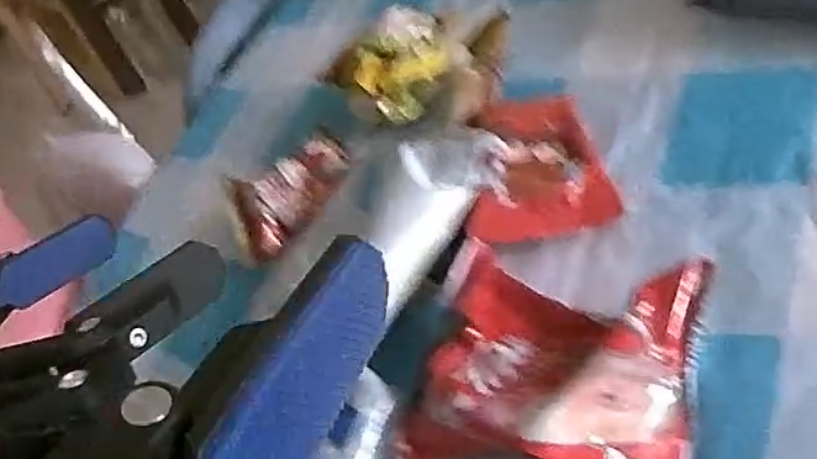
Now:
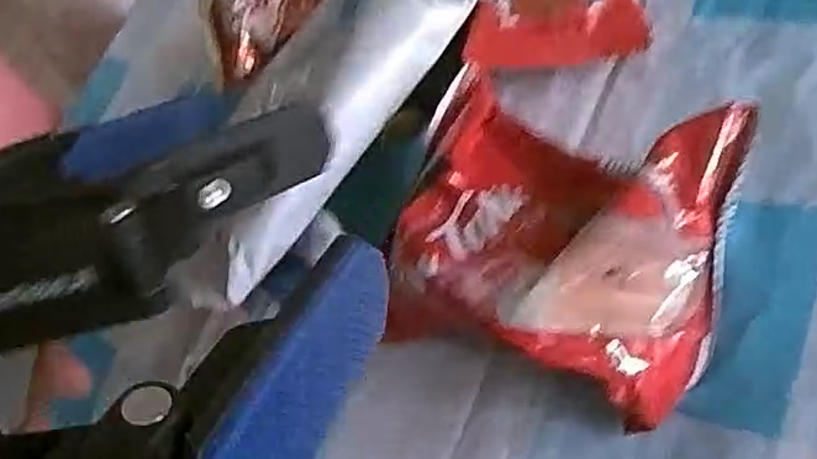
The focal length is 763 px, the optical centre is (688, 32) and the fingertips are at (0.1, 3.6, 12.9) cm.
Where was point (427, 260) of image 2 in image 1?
[454, 396]
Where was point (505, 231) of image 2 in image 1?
[517, 371]
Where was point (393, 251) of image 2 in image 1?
[425, 393]
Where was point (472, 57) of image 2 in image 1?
[475, 234]
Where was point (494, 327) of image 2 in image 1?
[514, 442]
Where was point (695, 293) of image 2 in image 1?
[674, 409]
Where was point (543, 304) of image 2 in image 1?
[552, 423]
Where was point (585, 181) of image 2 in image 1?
[579, 329]
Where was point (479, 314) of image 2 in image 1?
[501, 433]
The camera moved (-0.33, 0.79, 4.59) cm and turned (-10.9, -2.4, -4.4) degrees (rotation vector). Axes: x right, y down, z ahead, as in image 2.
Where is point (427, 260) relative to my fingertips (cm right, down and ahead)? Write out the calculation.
In image 1: (454, 396)
Lens distortion: too large to triangulate
Depth by eye ~ 15.7 cm
Right of the camera ~ -5.8 cm
Down from the camera ~ 5.1 cm
From the fingertips = (right, down, depth) - fingertips = (-5.8, 5.1, 15.7) - (0.1, 3.6, 12.9) = (-5.9, 1.5, 2.8) cm
Is that point where the fingertips would close? no
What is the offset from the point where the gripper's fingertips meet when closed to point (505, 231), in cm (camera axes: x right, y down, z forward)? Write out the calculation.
In image 1: (517, 371)
Lens distortion: too large to triangulate
Depth by eye ~ 16.5 cm
Right of the camera ~ -4.1 cm
Down from the camera ~ 4.5 cm
From the fingertips = (right, down, depth) - fingertips = (-4.1, 4.5, 16.5) - (0.1, 3.6, 12.9) = (-4.2, 0.9, 3.6) cm
Is that point where the fingertips would close? no
